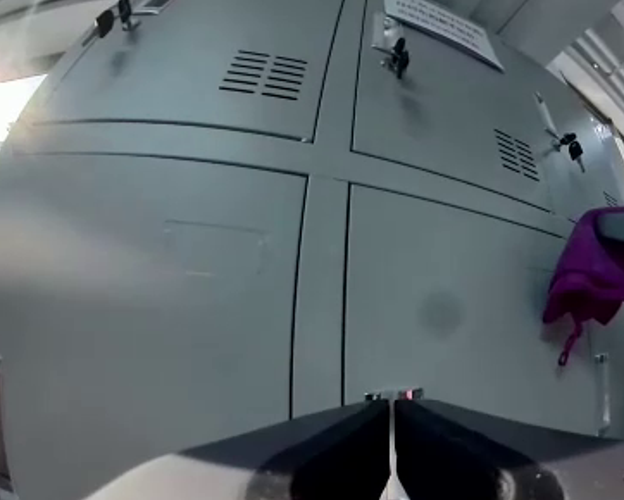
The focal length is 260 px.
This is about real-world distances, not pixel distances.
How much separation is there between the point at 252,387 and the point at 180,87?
0.235 meters

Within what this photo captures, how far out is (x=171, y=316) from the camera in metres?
0.150

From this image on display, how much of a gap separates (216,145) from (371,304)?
158 mm

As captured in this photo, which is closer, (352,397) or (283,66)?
(352,397)

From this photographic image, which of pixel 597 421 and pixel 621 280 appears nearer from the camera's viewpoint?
pixel 621 280

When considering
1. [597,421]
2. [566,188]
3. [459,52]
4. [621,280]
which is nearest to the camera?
[621,280]

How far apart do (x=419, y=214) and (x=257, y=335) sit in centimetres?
14.7

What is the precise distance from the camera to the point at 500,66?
0.309 meters

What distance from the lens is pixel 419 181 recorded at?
0.669ft

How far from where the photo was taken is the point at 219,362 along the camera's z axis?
145mm

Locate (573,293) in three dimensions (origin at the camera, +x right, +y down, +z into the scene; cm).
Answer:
(21.5, 3.4, 14.5)

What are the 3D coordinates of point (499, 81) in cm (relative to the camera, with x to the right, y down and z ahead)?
(26.6, -27.2, 29.8)

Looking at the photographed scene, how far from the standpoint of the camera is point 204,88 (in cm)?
20.6

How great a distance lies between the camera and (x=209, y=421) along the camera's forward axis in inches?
5.24

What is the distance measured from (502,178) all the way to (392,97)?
14.5 cm

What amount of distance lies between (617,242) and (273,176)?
0.293 meters

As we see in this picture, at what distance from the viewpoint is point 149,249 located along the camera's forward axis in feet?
0.527

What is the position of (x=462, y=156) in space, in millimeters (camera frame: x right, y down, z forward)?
(145, -99, 224)

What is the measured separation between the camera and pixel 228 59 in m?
0.220

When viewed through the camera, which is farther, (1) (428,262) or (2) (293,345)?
(1) (428,262)

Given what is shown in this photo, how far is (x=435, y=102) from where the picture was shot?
24.4 cm

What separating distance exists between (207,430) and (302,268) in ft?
0.368

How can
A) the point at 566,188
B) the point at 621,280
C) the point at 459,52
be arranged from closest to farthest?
the point at 621,280
the point at 566,188
the point at 459,52
